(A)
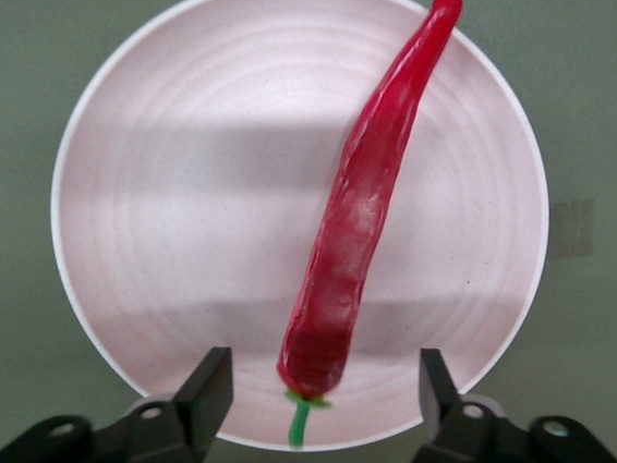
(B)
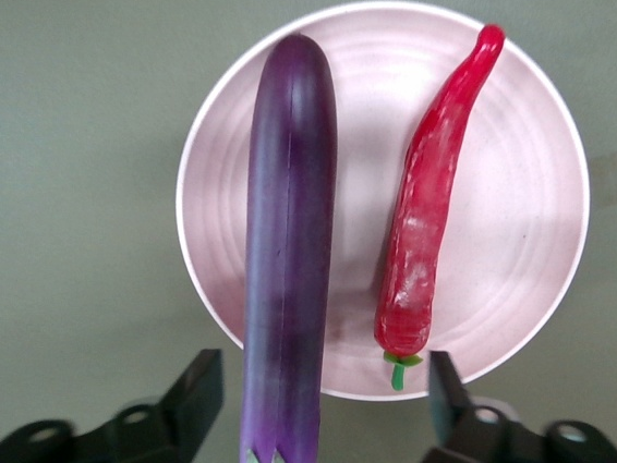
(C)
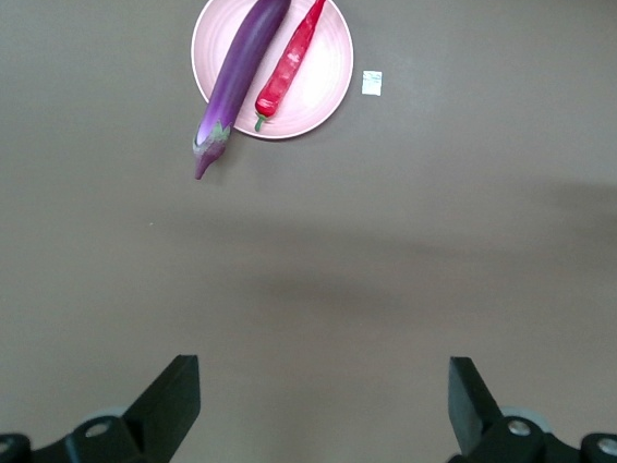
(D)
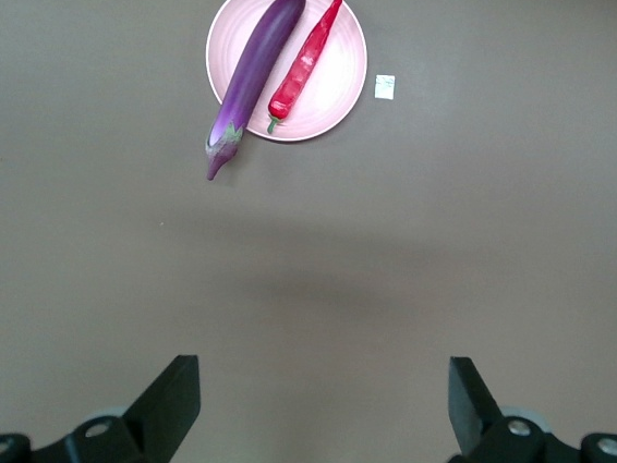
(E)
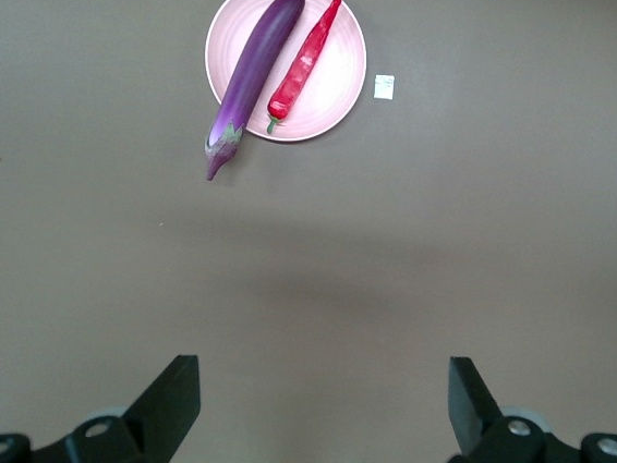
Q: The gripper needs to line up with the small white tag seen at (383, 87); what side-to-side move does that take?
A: 0.050 m to the right
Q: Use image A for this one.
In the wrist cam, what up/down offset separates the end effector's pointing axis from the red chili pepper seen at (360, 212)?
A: 0.059 m up
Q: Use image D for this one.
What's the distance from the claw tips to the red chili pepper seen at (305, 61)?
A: 0.435 m
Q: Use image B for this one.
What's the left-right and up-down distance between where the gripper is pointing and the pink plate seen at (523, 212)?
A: 0.099 m to the right; 0.054 m up
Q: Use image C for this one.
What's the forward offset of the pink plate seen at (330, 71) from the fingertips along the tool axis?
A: 0.392 m
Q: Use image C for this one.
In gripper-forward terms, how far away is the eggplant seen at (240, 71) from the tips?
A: 0.354 m
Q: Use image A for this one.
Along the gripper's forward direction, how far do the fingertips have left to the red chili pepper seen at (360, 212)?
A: 0.014 m
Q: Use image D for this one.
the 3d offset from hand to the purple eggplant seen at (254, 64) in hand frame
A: 0.106 m to the left; 0.200 m up; 0.355 m forward
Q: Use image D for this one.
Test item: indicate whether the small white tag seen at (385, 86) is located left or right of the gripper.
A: right
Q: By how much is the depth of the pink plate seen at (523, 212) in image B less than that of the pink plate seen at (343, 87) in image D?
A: 0.320 m
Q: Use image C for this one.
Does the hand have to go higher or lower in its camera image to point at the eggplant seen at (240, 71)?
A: up
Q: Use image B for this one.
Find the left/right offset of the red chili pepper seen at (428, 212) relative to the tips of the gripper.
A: 0.048 m to the right
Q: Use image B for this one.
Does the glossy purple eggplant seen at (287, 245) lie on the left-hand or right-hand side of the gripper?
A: left
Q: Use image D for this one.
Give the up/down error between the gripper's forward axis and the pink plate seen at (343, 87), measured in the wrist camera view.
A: 0.180 m up
